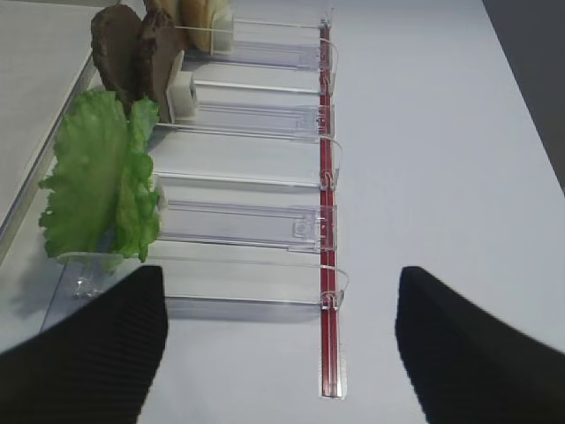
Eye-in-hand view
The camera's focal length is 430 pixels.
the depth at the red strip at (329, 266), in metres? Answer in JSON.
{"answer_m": 0.312}
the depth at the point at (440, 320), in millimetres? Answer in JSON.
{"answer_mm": 94}
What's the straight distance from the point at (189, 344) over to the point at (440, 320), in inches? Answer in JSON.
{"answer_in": 8.4}
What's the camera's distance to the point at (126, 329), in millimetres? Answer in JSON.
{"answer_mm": 94}
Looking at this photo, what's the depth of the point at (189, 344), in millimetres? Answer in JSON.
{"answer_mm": 275}
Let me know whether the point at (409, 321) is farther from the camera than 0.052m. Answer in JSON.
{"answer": true}
